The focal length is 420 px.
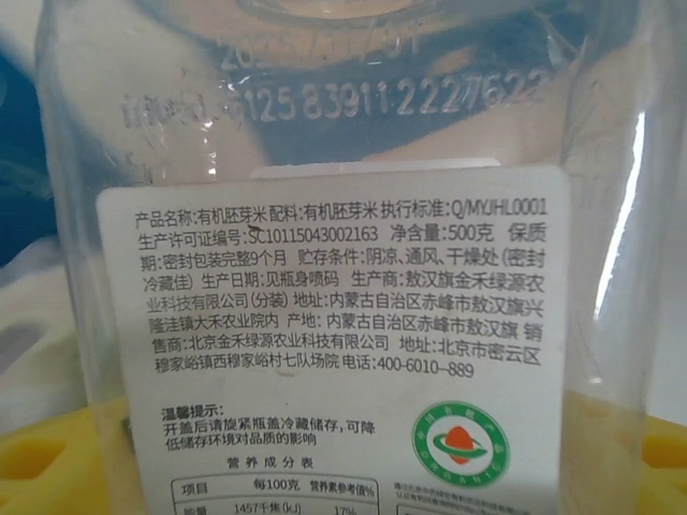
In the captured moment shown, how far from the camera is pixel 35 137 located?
360mm

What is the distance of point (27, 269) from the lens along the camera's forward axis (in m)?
0.30

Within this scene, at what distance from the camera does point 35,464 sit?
0.214ft

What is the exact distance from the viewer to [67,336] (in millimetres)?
345

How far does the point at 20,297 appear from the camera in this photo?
29.9 centimetres

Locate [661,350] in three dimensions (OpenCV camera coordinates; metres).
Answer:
(0.314, 0.092, 0.412)

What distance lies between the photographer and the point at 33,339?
1.078 feet

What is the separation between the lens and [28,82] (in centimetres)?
32.4

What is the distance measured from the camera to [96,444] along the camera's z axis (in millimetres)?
70

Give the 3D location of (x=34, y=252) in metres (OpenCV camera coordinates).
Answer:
(-0.230, -0.003, 0.311)

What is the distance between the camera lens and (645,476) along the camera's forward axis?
5.8 cm
